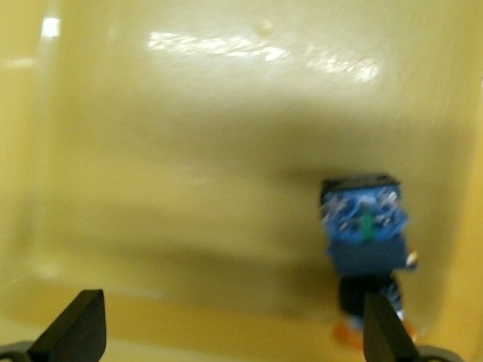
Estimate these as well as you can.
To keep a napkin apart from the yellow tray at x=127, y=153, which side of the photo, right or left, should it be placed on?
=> right
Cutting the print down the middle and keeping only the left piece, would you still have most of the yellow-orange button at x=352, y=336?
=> no
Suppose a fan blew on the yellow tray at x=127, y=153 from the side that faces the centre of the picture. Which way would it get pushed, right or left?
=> left
